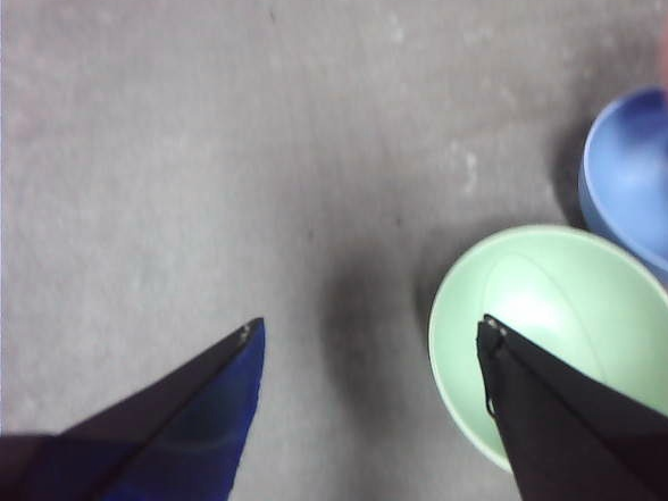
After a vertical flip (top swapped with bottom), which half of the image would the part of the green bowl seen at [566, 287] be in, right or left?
Right.
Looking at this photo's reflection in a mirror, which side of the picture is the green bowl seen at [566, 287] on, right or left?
Left.
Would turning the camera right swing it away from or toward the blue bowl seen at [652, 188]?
Toward.
